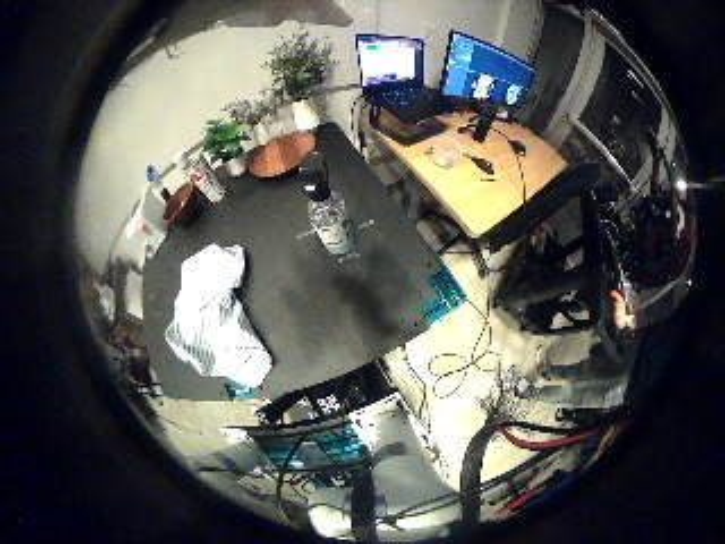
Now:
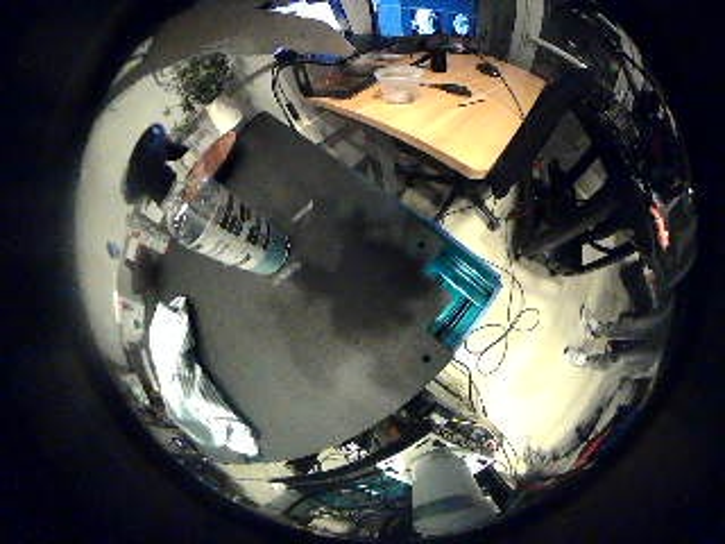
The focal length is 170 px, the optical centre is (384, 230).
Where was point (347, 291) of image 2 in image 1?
[383, 276]
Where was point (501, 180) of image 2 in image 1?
[498, 239]
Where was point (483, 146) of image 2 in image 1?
[484, 217]
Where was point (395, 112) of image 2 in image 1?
[435, 172]
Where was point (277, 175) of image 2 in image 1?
[349, 191]
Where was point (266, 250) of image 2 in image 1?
[347, 240]
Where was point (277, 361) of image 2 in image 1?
[325, 306]
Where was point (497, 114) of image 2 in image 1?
[505, 193]
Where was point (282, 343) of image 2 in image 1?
[333, 295]
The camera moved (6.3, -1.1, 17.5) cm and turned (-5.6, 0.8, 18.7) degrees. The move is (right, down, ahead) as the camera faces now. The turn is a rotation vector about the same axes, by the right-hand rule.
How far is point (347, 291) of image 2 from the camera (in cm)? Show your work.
Match in image 1: (383, 276)
Lens distortion: small
With the camera's turn undone = (383, 276) rotated by (5.6, -0.8, -18.7) degrees = (393, 257)
Shift in x = 393 - 347 = 46 px
Pixels from centre = 393 - 384 = 9 px
Depth = (focal length · move right - pixels from centre · move ahead) / shift = (170 · 6.3 - 9 · 17.5) / 46 = (1071 - 157.5) / 46 = 913.5 / 46 = 19.9 cm
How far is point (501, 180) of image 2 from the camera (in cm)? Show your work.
Match in image 1: (498, 239)
Lens distortion: too large to triangulate
Depth ≈ 53.5 cm
